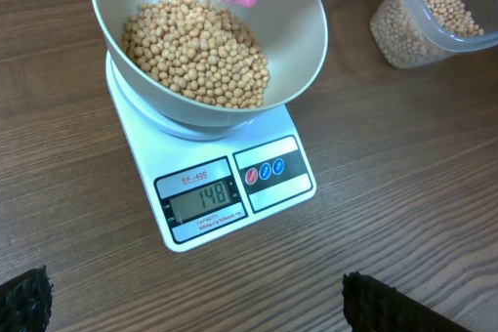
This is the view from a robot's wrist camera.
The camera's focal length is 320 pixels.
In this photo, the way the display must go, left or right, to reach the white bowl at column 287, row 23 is right.
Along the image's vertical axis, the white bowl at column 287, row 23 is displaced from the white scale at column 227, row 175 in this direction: up.
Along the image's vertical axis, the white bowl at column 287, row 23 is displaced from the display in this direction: up.
